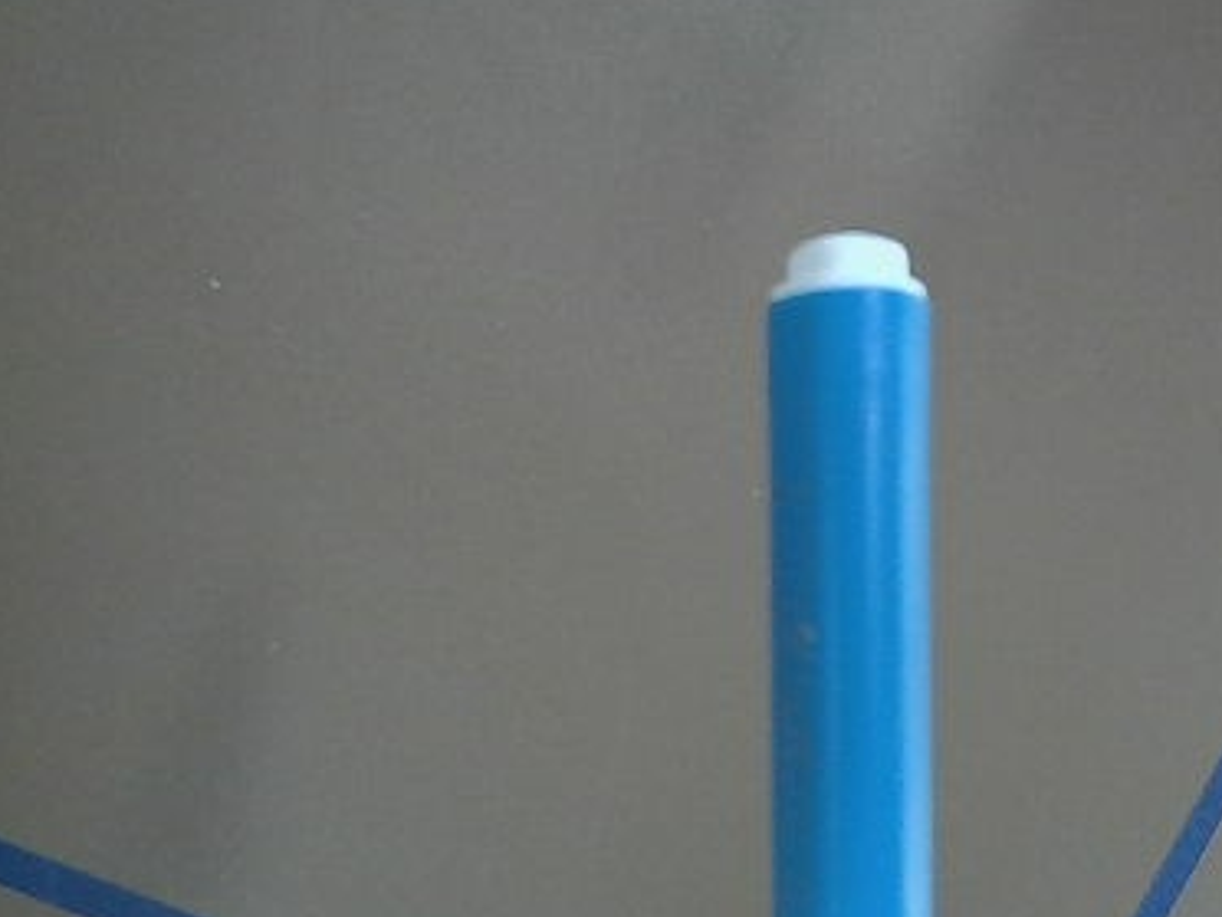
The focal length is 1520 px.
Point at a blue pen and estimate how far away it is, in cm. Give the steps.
Pixel: (845, 310)
Edges: (773, 791), (927, 790)
Size in pixels = √((927 − 773)² + (791 − 790)²) = 154 px
Actual size ≈ 1.4 cm
Distance from the camera = focal length × actual size ÷ size in pixels = 1520 × 1.4 ÷ 154 = 13.8 cm
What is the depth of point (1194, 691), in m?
0.423
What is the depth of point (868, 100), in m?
0.370
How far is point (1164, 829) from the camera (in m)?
0.428
